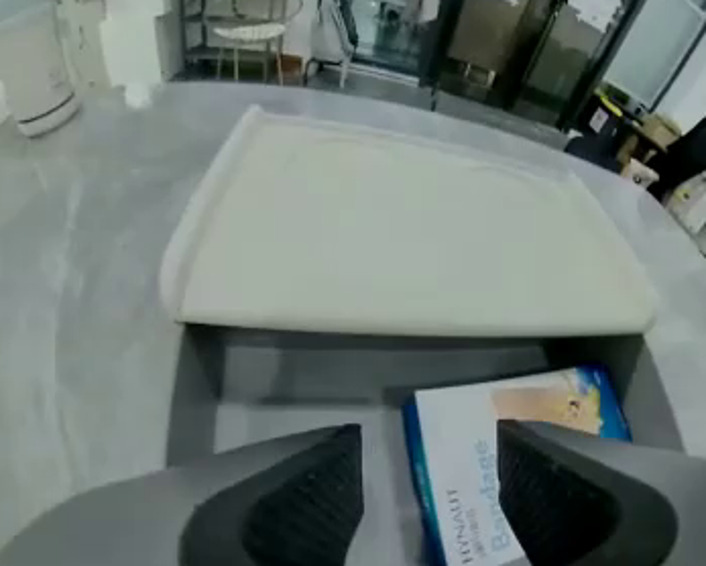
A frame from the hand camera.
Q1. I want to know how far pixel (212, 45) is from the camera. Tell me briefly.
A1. The distance between the lens and pixel (212, 45) is 2.00 m.

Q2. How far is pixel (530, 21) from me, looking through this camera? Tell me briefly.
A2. Pixel (530, 21) appears at a camera distance of 1.79 m.

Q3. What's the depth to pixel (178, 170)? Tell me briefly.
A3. From the viewpoint of this photo, pixel (178, 170) is 0.27 m away.

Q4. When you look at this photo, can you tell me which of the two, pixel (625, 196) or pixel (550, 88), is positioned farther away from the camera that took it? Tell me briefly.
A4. Of pixel (625, 196) and pixel (550, 88), the camera is farther from pixel (550, 88).

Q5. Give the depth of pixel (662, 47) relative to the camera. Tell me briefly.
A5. Pixel (662, 47) lies at roughly 1.54 m from the camera.

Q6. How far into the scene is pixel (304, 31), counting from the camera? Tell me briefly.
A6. The distance from the camera to pixel (304, 31) is 1.93 m.

